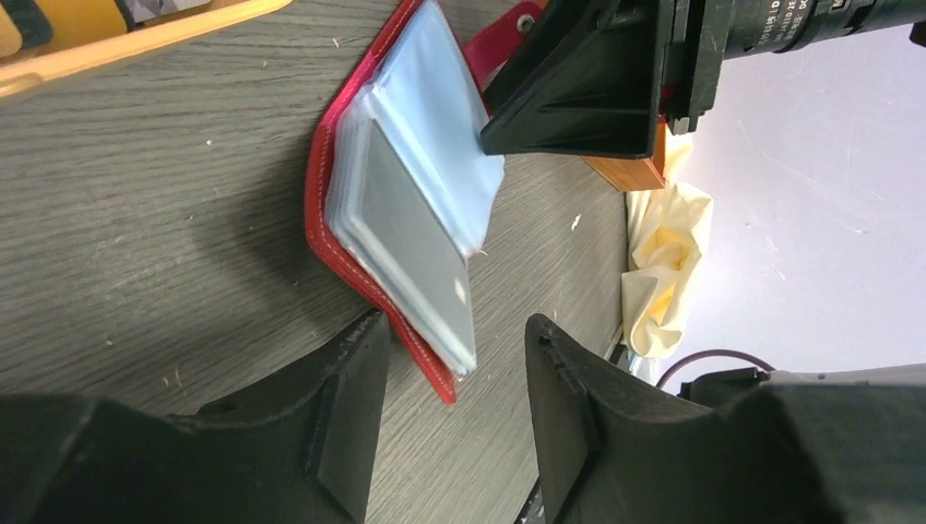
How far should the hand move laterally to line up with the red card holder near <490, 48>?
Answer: Right by 18mm
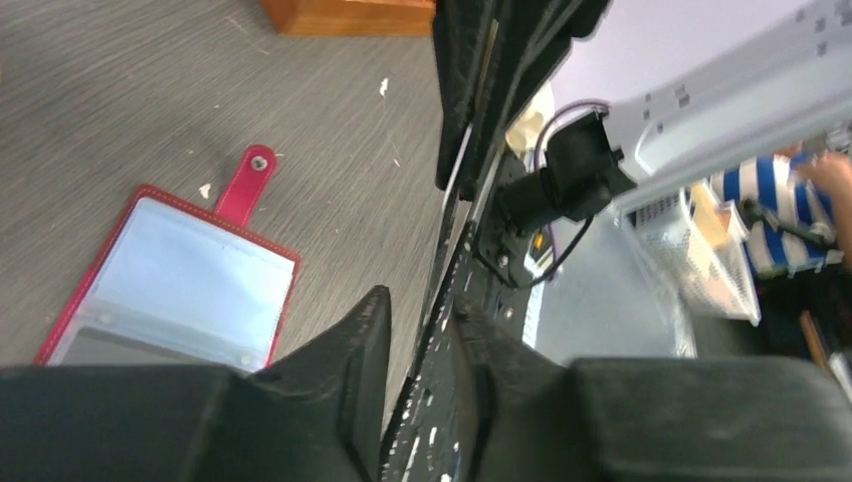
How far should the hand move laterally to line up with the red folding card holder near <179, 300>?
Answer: Left by 129mm
